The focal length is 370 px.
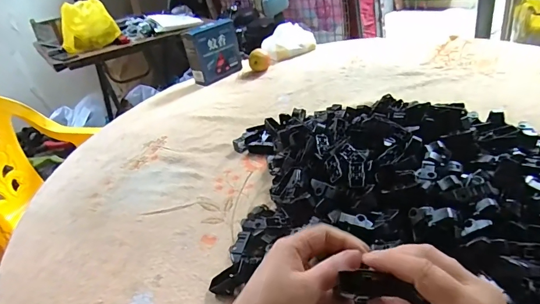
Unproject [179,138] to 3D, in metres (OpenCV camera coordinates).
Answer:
(-0.183, -0.027, 0.755)

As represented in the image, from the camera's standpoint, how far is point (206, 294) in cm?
41.3

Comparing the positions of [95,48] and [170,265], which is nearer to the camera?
[170,265]

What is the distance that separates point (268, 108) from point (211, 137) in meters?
0.165

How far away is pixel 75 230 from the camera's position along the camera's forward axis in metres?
0.542

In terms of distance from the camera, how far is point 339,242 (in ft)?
1.005

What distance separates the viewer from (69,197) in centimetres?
64.2

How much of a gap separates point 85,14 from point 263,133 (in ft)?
5.742

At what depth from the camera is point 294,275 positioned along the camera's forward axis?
270 millimetres

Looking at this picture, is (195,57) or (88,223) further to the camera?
(195,57)

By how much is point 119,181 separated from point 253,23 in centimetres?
236.2

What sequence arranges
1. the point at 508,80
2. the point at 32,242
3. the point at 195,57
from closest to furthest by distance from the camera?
the point at 32,242 < the point at 508,80 < the point at 195,57

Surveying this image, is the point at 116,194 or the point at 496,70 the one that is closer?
the point at 116,194

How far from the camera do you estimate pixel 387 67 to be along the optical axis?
3.081ft

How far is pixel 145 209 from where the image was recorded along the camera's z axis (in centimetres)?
56.4

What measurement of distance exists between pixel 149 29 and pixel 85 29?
0.346 m

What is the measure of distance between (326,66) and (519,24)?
6.144 ft

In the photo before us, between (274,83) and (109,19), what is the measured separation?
1.507 m

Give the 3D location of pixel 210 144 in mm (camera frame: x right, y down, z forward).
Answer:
(-115, -15, 719)

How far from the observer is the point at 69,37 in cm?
205.0

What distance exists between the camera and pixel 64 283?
0.461m

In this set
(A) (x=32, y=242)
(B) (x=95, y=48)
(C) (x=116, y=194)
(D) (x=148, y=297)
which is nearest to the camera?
(D) (x=148, y=297)

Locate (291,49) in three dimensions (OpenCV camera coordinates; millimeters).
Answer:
(63, -305, 1113)
